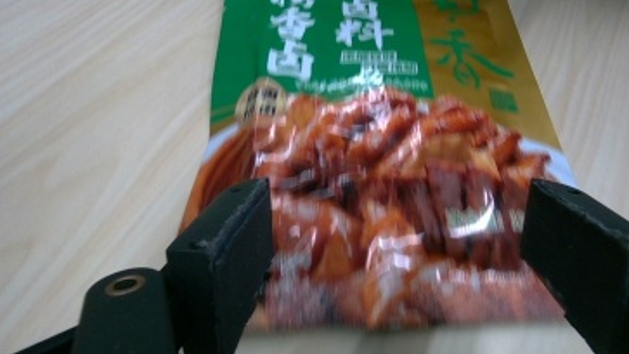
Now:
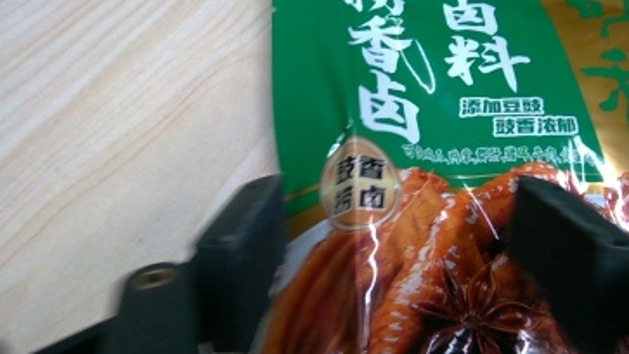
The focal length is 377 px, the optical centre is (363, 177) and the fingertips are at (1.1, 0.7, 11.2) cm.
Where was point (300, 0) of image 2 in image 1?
[243, 0]
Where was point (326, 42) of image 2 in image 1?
[254, 25]
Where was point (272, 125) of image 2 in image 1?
[213, 75]
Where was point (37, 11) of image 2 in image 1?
[66, 8]
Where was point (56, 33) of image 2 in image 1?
[78, 21]
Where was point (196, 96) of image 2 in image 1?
[171, 57]
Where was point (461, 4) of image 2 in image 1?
[355, 2]
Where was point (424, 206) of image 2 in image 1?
[302, 114]
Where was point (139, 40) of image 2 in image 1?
[135, 25]
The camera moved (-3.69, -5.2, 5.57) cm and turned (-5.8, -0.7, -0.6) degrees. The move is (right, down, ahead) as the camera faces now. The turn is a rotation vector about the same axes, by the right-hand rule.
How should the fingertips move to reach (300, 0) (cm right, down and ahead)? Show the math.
Same point in image 1: (243, 0)
Lens distortion: small
Corrected for the turn = (243, 0) rotated by (5.8, 0.7, 0.6) degrees = (244, -50)
Parallax in x = 244 - 300 = -56 px
Pixels from centre = 244 - 363 = -119 px
Depth = (focal length · move right - pixels from centre · move ahead) / parallax = (377 · (-3.69) - (-119) · 5.57) / (-56) = (-1391.13 - (-662.83)) / (-56) = -728.3 / (-56) = 13.0 cm
Right of the camera = (x - centre x) · depth / focal length = (300 - 363) · 13.0 / 377 = -2.2 cm
Down from the camera = (y - centre y) · depth / focal length = (0 - 177) · 13.0 / 377 = -6.1 cm
Offset = (right, down, depth) - fingertips = (-2.2, -6.1, 13.0) - (1.1, 0.7, 11.2) = (-3.3, -6.8, 1.8) cm
Between the fingers? no
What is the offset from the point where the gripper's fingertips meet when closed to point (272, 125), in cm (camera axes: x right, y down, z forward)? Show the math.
Same point in image 1: (213, 75)
Lens distortion: small
Corrected for the turn = (213, 75) rotated by (5.8, 0.7, 0.6) degrees = (215, 32)
Parallax in y = 32 - 125 = -93 px
Pixels from centre = 32 - 177 = -145 px
Depth = (focal length · move down - pixels from centre · move ahead) / parallax = (377 · (-5.2) - (-145) · 5.57) / (-93) = (-1960.4 - (-807.65)) / (-93) = -1152.75 / (-93) = 12.4 cm
Right of the camera = (x - centre x) · depth / focal length = (272 - 363) · 12.4 / 377 = -3.0 cm
Down from the camera = (y - centre y) · depth / focal length = (125 - 177) · 12.4 / 377 = -1.7 cm
Offset = (right, down, depth) - fingertips = (-3.0, -1.7, 12.4) - (1.1, 0.7, 11.2) = (-4.1, -2.4, 1.2) cm
Between the fingers? no
